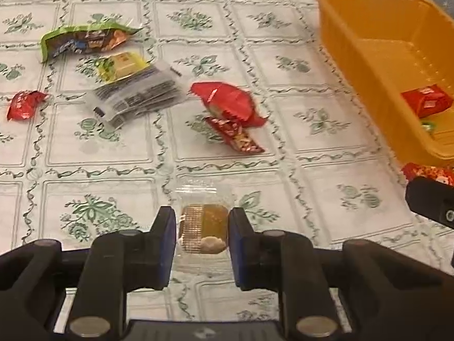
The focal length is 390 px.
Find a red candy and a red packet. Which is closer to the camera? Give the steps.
Red candy: pixel (229, 103), depth ~ 29.8 cm
Red packet: pixel (425, 101), depth ~ 35.9 cm
Compare the depths: 29.8 < 35.9
Closer to the camera: red candy
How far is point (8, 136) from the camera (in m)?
0.297
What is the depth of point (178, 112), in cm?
34.2
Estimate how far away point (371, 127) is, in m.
0.357
